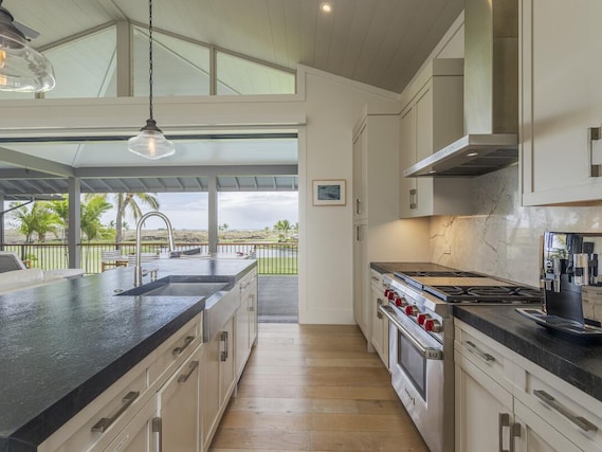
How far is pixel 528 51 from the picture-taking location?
56.1 inches

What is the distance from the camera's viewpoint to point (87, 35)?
427 centimetres

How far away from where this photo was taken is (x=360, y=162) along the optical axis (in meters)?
3.49

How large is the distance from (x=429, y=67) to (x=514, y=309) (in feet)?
5.67

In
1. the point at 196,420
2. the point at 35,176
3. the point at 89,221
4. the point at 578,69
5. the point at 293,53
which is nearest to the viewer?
the point at 578,69

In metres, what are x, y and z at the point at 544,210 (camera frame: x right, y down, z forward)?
(1.28, -0.08, 1.75)

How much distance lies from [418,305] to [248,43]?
11.9 ft

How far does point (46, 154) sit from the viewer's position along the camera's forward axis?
5.89 metres

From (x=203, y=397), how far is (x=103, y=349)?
82 centimetres

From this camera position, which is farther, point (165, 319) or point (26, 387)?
point (165, 319)

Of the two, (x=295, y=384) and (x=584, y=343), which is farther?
(x=295, y=384)

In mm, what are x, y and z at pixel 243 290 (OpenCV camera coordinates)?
(-464, 519, 2599)

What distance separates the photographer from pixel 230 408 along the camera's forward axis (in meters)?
2.16

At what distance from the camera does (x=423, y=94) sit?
2.42 metres

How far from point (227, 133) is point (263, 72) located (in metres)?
0.92

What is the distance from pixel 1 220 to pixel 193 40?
26.1 feet

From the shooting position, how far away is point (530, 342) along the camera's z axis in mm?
1022

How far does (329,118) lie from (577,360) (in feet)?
12.0

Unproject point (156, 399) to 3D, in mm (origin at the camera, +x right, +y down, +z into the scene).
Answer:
(-477, 569, 1051)

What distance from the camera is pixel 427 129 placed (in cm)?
235

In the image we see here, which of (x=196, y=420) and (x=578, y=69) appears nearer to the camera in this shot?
(x=578, y=69)

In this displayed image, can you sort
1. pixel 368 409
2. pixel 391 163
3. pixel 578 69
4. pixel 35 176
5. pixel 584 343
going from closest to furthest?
pixel 584 343 → pixel 578 69 → pixel 368 409 → pixel 391 163 → pixel 35 176

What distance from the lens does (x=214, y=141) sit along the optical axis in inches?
187
